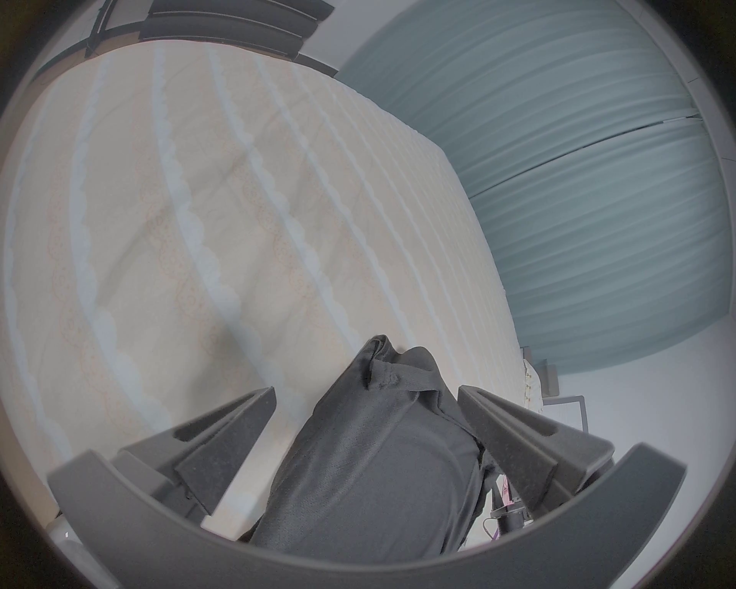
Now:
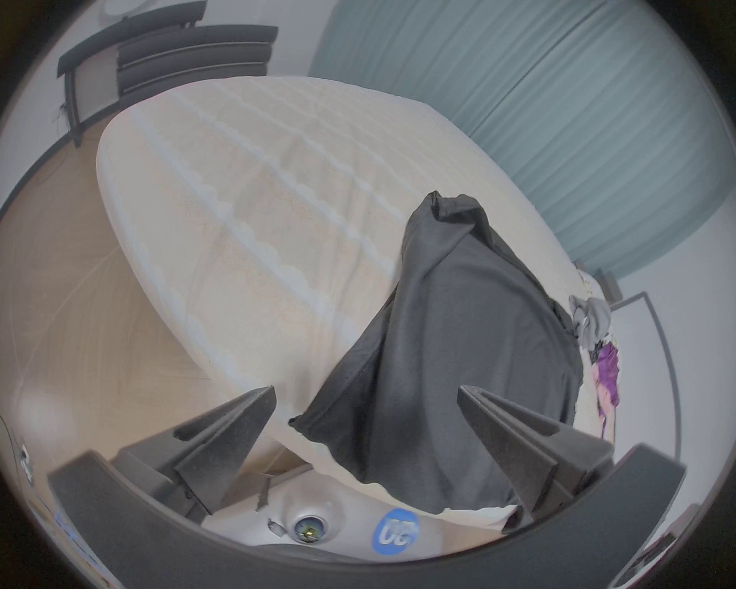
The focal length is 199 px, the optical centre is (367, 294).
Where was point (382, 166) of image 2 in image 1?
[310, 285]
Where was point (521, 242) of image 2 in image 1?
[475, 369]
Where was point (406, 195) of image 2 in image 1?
[326, 356]
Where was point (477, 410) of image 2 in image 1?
on the gripper
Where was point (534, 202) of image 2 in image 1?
[506, 283]
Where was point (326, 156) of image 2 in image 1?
[197, 266]
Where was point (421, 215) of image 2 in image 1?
[333, 410]
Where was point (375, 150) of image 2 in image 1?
[317, 239]
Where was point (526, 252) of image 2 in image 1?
[476, 381]
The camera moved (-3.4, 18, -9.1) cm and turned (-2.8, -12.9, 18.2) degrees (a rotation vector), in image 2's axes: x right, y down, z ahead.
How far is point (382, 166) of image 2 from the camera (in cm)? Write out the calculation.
In image 1: (310, 285)
Lens distortion: too large to triangulate
Depth by eye ~ 26.0 cm
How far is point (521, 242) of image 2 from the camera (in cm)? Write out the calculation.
In image 1: (475, 369)
Lens distortion: too large to triangulate
Depth by eye ~ 41.4 cm
